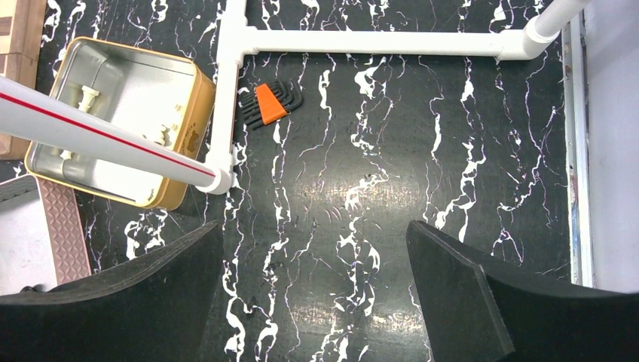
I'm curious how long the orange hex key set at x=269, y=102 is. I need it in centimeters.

Approximately 8.1 cm

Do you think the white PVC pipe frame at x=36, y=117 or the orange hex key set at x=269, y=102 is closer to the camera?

The white PVC pipe frame

